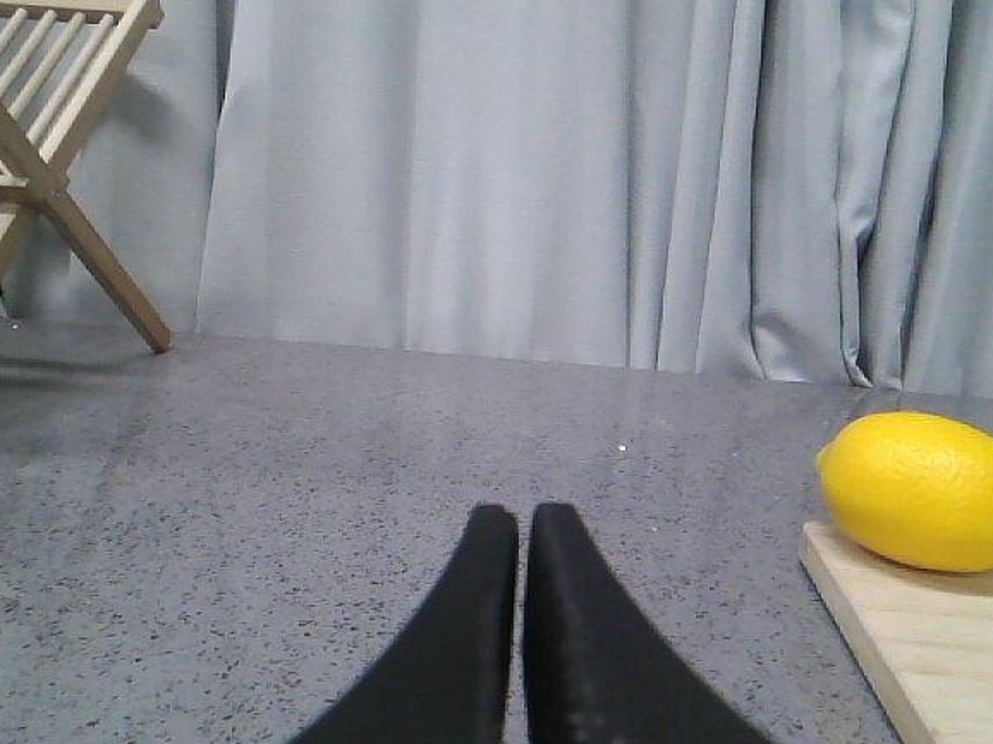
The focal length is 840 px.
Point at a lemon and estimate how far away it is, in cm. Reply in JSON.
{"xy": [935, 488], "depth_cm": 33.7}
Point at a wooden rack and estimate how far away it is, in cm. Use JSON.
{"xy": [52, 136], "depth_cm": 53.5}
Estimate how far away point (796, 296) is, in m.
0.706
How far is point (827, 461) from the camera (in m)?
0.377
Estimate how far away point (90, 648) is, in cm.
30.0
